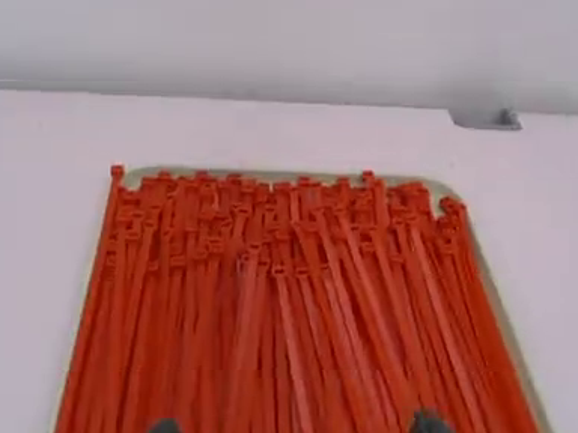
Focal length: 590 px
Operator: Depth reading at the point at (431, 336)? Use a full sentence.
Robot: Measured from the camera, the point at (431, 336) is 35.4 cm away.
Operator: Which is nearest the camera out of the point at (477, 355) and the point at (497, 185)? Use a full sentence.
Robot: Comparing how far the point at (477, 355) and the point at (497, 185) are from the camera, the nearer is the point at (477, 355).
Operator: What's the distance from my viewpoint to the point at (193, 104)? Use a full sentence.
Robot: The distance from the camera to the point at (193, 104) is 53.0 cm.
Operator: distance from camera to the point at (530, 345)? Use a full sentence.
Robot: The picture puts the point at (530, 345) at a depth of 36.8 cm.
Operator: From the camera's point of view, is the point at (65, 387) or the point at (547, 191) farther away? Use a full sentence.
Robot: Between the point at (547, 191) and the point at (65, 387), the object deeper in the scene is the point at (547, 191).
Operator: how far between the point at (193, 104) and the point at (431, 336)
Use a full sentence.
Robot: The Euclidean distance from the point at (193, 104) to the point at (431, 336) measures 30.1 cm.
Operator: How far from the point at (547, 191) is the point at (477, 355)? Use a full sentence.
Robot: The straight-line distance between the point at (477, 355) and the point at (547, 191) is 20.0 cm.
